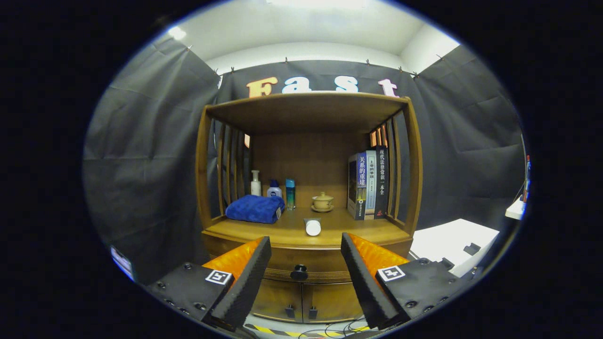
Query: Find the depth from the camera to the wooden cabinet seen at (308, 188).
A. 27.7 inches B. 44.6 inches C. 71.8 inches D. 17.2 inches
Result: A
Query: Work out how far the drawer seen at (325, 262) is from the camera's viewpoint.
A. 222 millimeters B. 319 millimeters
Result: B
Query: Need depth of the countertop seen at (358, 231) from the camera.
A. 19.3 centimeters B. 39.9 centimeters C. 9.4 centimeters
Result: B
